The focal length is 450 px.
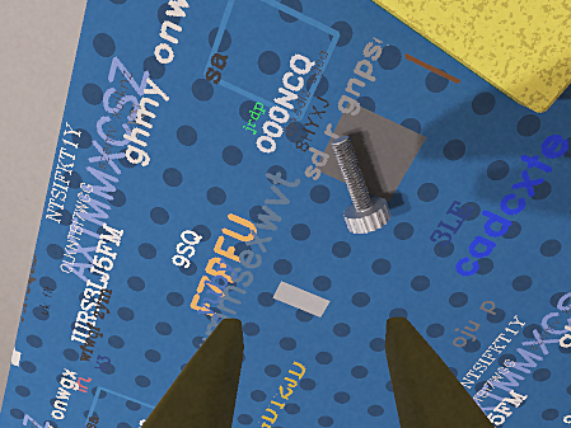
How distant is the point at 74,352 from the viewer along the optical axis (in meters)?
0.25

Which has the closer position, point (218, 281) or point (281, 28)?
point (281, 28)

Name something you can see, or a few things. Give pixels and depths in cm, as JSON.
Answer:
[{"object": "bolt", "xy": [364, 206], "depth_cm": 18.6}]

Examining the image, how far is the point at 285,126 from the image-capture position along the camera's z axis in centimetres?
18.9

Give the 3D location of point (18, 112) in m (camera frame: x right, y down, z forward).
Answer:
(-0.664, -0.253, 1.127)

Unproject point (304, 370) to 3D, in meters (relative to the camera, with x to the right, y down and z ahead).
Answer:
(0.010, 0.085, 0.243)

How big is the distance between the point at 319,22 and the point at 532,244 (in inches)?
5.32

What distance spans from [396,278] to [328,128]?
80mm

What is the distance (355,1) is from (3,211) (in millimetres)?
1352

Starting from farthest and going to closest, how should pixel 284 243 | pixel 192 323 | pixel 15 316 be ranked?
pixel 15 316 → pixel 192 323 → pixel 284 243

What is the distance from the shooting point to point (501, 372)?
23.2 cm

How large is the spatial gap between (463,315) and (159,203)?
15.7 centimetres

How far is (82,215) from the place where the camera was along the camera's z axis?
0.21 meters

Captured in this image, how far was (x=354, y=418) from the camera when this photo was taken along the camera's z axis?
25.5 centimetres

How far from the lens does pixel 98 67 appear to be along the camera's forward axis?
186mm

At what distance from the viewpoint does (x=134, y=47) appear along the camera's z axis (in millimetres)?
181

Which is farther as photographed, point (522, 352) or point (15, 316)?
point (15, 316)

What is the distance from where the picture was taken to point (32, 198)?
122.6 cm
